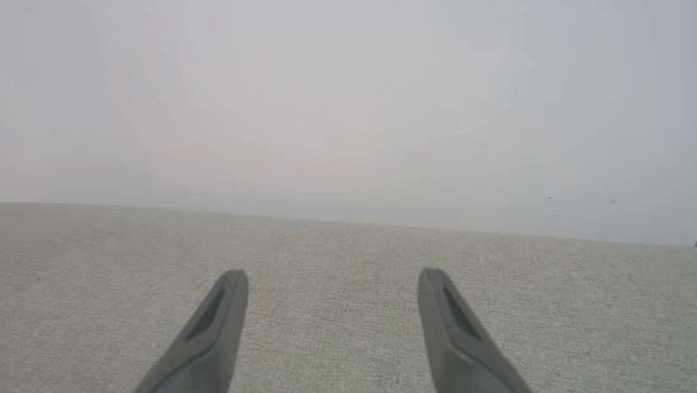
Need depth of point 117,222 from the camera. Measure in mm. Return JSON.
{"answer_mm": 417}
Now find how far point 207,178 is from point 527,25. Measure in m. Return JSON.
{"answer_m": 0.425}
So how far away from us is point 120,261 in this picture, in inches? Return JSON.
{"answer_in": 14.0}
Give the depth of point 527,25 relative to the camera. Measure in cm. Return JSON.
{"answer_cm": 42.9}
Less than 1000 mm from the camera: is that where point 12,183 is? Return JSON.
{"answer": true}
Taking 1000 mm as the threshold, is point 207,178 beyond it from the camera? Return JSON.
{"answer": false}
